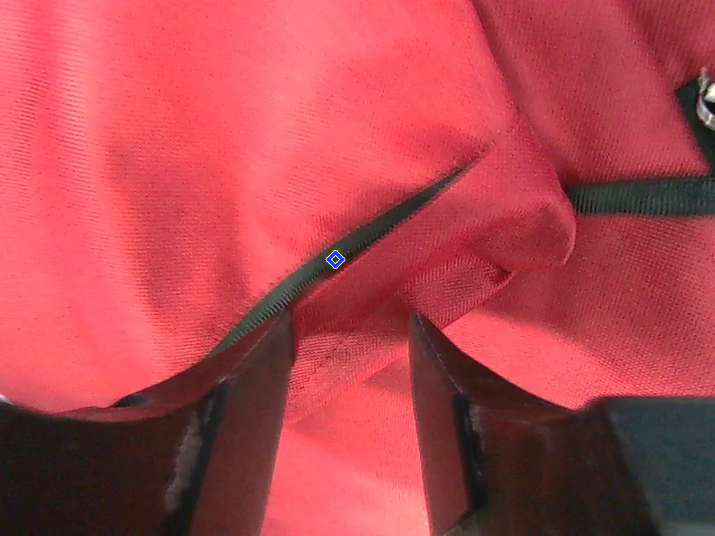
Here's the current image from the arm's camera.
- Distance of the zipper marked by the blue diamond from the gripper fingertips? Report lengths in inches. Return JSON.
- {"value_in": 0.9}
